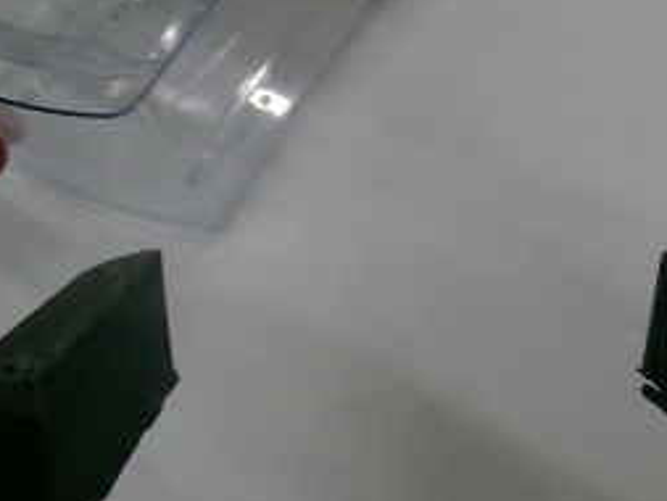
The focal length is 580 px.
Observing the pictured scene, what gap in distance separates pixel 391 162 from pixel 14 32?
0.535ft

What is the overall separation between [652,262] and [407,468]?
0.297 feet

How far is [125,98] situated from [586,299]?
168mm

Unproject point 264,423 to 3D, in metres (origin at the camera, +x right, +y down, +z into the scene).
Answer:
(-0.017, 0.044, 0.147)

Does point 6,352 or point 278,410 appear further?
point 278,410

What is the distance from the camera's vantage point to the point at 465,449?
0.459ft

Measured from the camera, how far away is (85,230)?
0.594ft

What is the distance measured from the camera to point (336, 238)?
0.172 m

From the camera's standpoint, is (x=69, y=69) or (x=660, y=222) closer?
(x=660, y=222)

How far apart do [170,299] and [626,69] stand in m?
0.172

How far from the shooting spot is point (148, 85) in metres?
0.207

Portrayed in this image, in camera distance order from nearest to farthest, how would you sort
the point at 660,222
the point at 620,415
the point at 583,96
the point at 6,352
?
the point at 6,352 → the point at 620,415 → the point at 660,222 → the point at 583,96

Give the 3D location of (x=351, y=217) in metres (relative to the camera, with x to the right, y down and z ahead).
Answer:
(0.006, -0.010, 0.176)

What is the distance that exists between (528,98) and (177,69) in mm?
127

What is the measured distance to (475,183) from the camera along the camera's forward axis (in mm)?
178

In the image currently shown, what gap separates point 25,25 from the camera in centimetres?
23.2

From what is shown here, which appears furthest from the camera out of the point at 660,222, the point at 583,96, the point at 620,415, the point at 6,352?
the point at 583,96

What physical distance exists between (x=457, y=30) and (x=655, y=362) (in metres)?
0.161

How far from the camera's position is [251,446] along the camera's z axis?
14.5 centimetres

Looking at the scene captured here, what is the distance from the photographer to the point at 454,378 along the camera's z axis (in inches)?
5.85

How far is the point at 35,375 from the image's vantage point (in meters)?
0.062

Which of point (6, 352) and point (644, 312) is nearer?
point (6, 352)

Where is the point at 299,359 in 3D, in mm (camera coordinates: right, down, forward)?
(-9, 29, 155)
